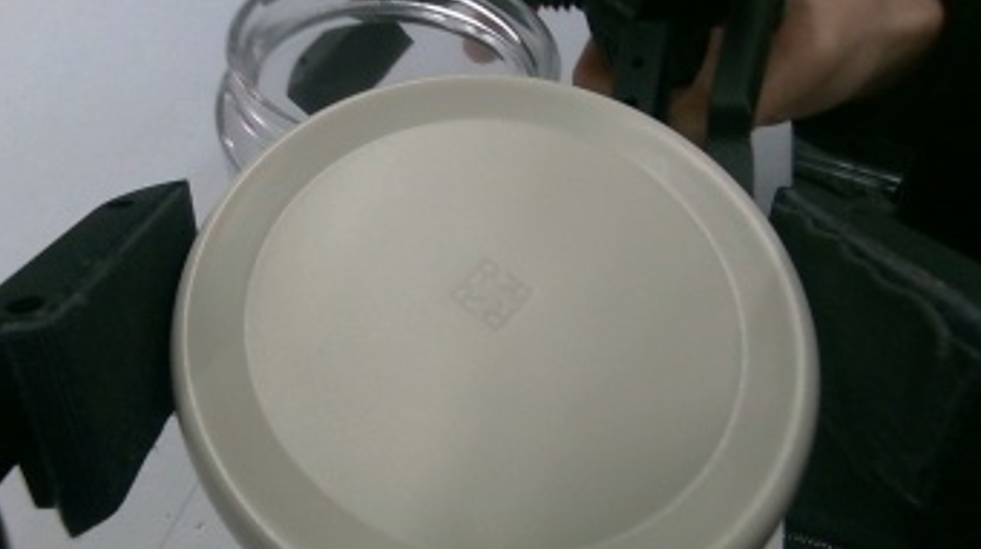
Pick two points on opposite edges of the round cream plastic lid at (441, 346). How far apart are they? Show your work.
Actual size ≈ 7.9 cm
Opposite edges: (174, 346), (815, 346)
Size in the image = 815 - 174 = 641 px
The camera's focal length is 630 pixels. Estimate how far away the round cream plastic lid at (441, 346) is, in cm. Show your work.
Distance = focal length · actual size / size in the image = 630 · 7.9 / 641 = 7.8 cm
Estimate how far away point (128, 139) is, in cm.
31.9
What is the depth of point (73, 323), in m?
0.066
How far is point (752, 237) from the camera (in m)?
0.084
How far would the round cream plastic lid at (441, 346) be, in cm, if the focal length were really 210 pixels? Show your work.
Distance = focal length · actual size / size in the image = 210 · 7.9 / 641 = 2.6 cm
